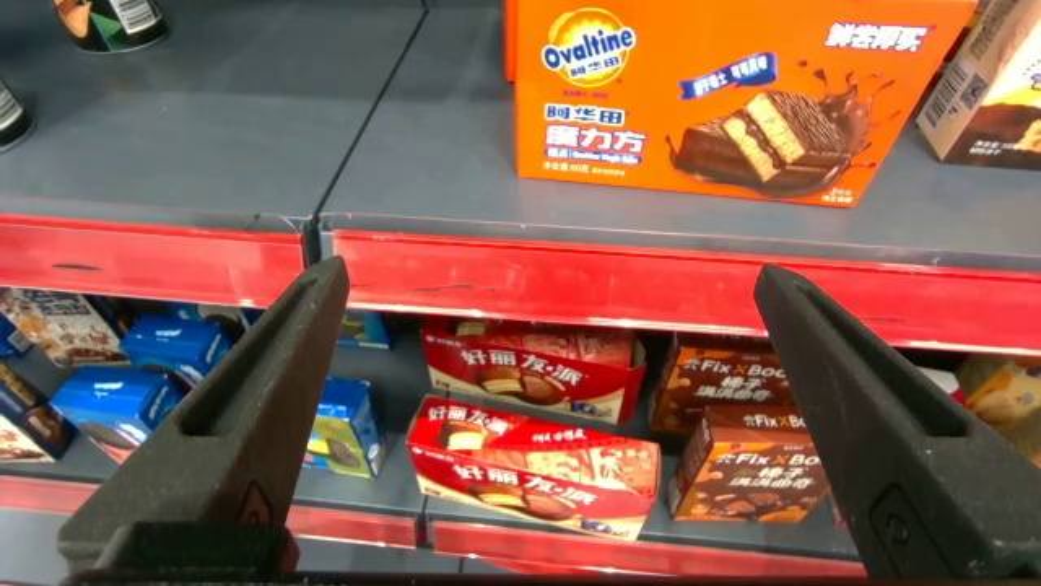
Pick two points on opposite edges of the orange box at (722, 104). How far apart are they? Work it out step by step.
True size ≈ 17.0 cm
Opposite edges: (514, 104), (916, 104)
Size in pixels = 916 - 514 = 402 px
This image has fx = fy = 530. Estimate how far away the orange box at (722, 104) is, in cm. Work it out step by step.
Depth = focal length × true size / size in pixels = 530 × 17.0 / 402 = 22.4 cm
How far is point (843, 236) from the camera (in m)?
0.24
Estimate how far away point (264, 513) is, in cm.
7.9
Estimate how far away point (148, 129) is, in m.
0.33
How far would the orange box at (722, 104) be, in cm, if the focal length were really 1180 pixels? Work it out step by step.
Depth = focal length × true size / size in pixels = 1180 × 17.0 / 402 = 49.9 cm
